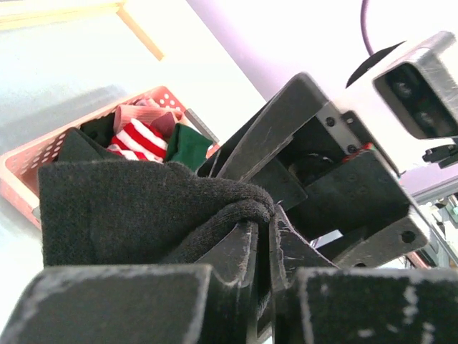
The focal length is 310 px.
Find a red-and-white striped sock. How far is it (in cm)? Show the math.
Location: (138, 143)
Edge pixels: (118, 132), (165, 155)
Size in the image = sqrt((165 - 118)^2 + (155 - 132)^2) = 52 px
True size: about 7.4 cm
Distance from the camera = focal length * true size / size in the image = 310 * 7.4 / 52 = 44.1 cm
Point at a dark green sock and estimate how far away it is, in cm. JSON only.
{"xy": [189, 145], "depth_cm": 48.2}
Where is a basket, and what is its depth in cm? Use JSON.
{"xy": [20, 161], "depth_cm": 35.3}
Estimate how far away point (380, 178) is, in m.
0.169
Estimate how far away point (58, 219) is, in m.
0.123
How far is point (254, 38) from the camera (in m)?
0.876
